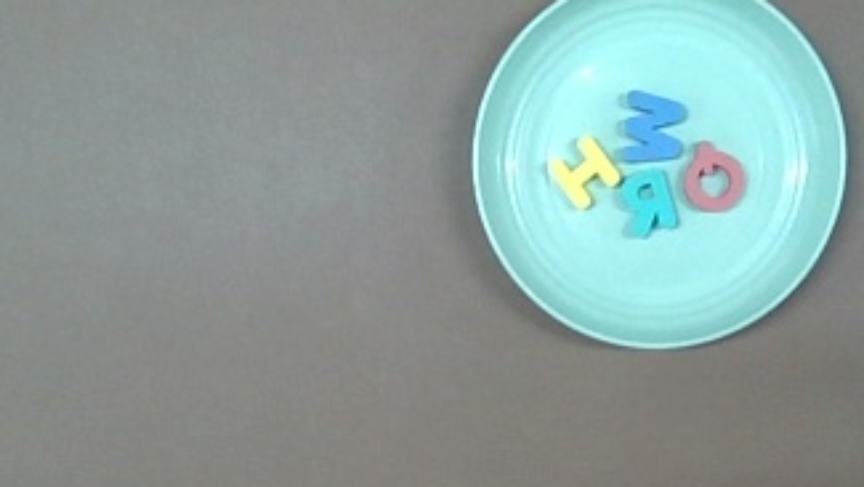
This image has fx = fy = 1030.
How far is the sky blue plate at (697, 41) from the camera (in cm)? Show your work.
Actual size ~ 19.9 cm
Opposite edges: (474, 159), (844, 159)
Apparent size = 844 - 474 = 370 px
Depth = focal length * actual size / apparent size = 1030 * 19.9 / 370 = 55.4 cm
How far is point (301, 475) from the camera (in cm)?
60.7
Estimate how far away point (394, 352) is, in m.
0.596
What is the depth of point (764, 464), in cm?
60.1
